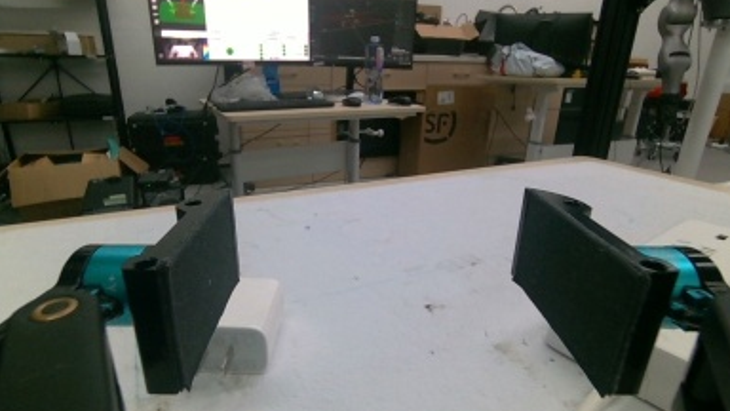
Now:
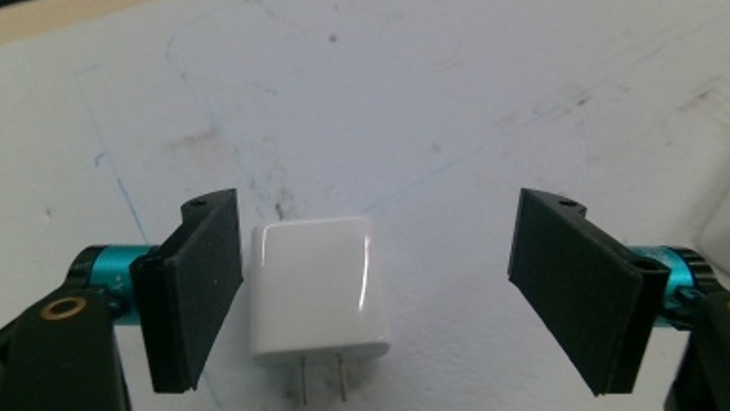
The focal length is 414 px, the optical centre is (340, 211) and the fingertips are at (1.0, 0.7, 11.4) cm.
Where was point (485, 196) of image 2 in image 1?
[382, 303]
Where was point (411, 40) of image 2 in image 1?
[360, 230]
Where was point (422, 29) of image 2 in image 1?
[370, 226]
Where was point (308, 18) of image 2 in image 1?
[296, 218]
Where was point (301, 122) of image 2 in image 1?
[268, 260]
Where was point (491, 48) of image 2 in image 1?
[415, 236]
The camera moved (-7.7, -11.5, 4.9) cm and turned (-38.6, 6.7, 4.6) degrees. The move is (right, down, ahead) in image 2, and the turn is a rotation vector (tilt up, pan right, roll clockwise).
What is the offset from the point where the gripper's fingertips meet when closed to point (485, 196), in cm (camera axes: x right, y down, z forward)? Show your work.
Same point in image 1: (382, 303)
Lens distortion: small
With the camera's turn undone = (382, 303) rotated by (38.6, -6.7, -4.6) degrees = (329, 7)
Shift in y = 7 - 196 = -189 px
Pixels from centre = 7 - 211 = -204 px
Depth = (focal length * move down - pixels from centre * move ahead) / shift = (414 * (-11.5) - (-204) * 4.9) / (-189) = (-4761 - (-999.6)) / (-189) = -3761.4 / (-189) = 19.9 cm
Right of the camera = (x - centre x) * depth / focal length = (485 - 340) * 19.9 / 414 = 7.0 cm
Down from the camera = (y - centre y) * depth / focal length = (196 - 211) * 19.9 / 414 = -0.7 cm
From the fingertips = (right, down, depth) - fingertips = (7.0, -0.7, 19.9) - (1.0, 0.7, 11.4) = (6.0, -1.4, 8.5) cm
If I closed now, would that point be between the fingertips? no
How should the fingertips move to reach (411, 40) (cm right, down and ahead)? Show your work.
Same point in image 1: (360, 230)
Lens distortion: small
With the camera's turn undone = (360, 230) rotated by (38.6, -6.7, -4.6) degrees = (297, -90)
Shift in y = -90 - 40 = -130 px
Pixels from centre = -90 - 211 = -301 px
Depth = (focal length * move down - pixels from centre * move ahead) / shift = (414 * (-11.5) - (-301) * 4.9) / (-130) = (-4761 - (-1474.9)) / (-130) = -3286.1 / (-130) = 25.3 cm
Right of the camera = (x - centre x) * depth / focal length = (411 - 340) * 25.3 / 414 = 4.3 cm
Down from the camera = (y - centre y) * depth / focal length = (40 - 211) * 25.3 / 414 = -10.5 cm
From the fingertips = (right, down, depth) - fingertips = (4.3, -10.5, 25.3) - (1.0, 0.7, 11.4) = (3.3, -11.2, 13.9) cm
If I closed now, would that point be between the fingertips? no
